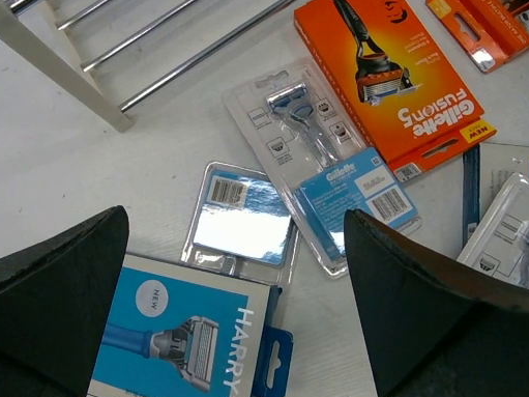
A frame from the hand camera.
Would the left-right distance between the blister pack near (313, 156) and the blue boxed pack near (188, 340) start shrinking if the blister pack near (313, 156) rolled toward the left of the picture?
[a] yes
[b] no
a
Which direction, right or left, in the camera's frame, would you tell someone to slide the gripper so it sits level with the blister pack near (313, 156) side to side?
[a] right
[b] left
a
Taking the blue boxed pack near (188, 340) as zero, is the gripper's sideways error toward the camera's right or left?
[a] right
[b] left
a
